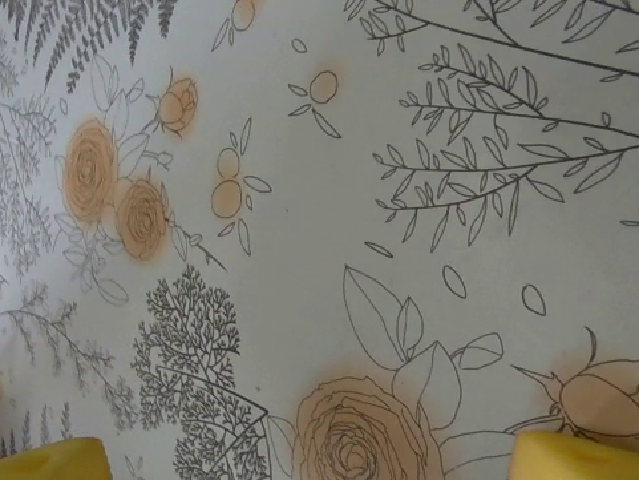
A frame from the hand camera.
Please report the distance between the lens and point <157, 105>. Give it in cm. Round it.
17 cm

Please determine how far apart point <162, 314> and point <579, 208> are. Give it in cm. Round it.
12 cm

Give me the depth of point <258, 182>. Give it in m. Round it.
0.14 m

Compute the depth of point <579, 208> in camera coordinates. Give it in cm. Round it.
9 cm

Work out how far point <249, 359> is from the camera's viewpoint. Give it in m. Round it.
0.14 m

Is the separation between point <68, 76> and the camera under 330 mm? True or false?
True

